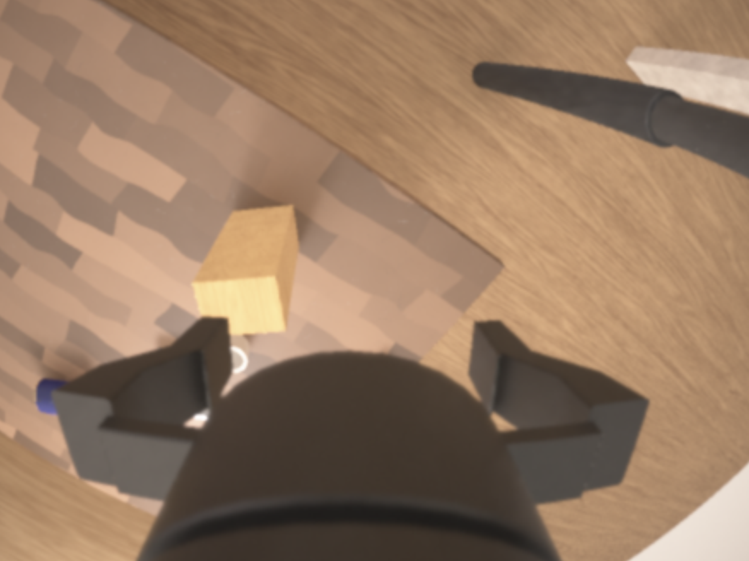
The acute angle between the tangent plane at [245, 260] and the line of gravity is 0°.
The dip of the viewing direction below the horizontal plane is 61°.
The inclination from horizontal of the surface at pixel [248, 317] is 0°.
